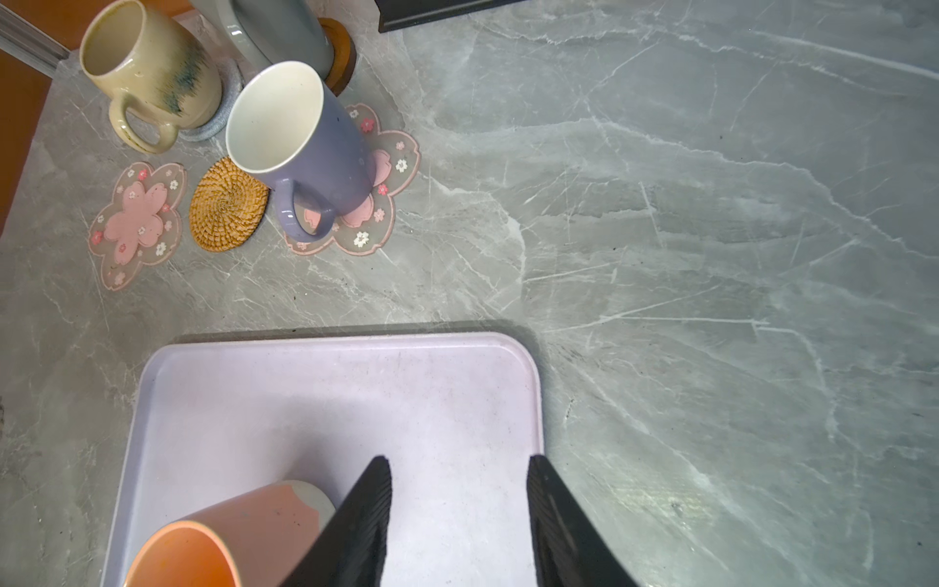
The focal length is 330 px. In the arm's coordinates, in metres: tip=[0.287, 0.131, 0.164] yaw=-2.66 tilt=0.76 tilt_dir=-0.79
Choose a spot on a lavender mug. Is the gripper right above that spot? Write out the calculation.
Lavender mug: pixel (279, 108)
Spot straight below the gripper: (518, 416)
Offset right in the image ~ -0.181 m
Offset up in the image ~ 0.226 m
Image right, in the arm's axes = (cos(yaw), sin(yaw)) = (cos(-2.66), sin(-2.66)) = (-0.886, -0.463)
Image up, in the arm's axes = (-sin(yaw), cos(yaw)) = (0.463, -0.886)
Move = offset right * image right + offset up * image up = -0.181 * (-0.886, -0.463) + 0.226 * (0.463, -0.886) = (0.265, -0.116) m
Goal = tip + move = (0.287, 0.131) + (0.265, -0.116) = (0.552, 0.015) m
Length of the move = sqrt(0.265**2 + (-0.116)**2) = 0.289 m
Lined up (within 0.02 m)? 0.289 >= 0.02, so no
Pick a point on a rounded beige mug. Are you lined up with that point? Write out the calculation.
Rounded beige mug: pixel (145, 59)
Spot straight below the gripper: (518, 416)
Offset right in the image ~ -0.325 m
Offset up in the image ~ 0.293 m
Image right, in the arm's axes = (cos(yaw), sin(yaw)) = (cos(-2.66), sin(-2.66)) = (-0.886, -0.463)
Image up, in the arm's axes = (-sin(yaw), cos(yaw)) = (0.463, -0.886)
Move = offset right * image right + offset up * image up = -0.325 * (-0.886, -0.463) + 0.293 * (0.463, -0.886) = (0.424, -0.109) m
Goal = tip + move = (0.287, 0.131) + (0.424, -0.109) = (0.711, 0.022) m
Length of the move = sqrt(0.424**2 + (-0.109)**2) = 0.438 m
Lined up (within 0.02 m)? 0.438 >= 0.02, so no
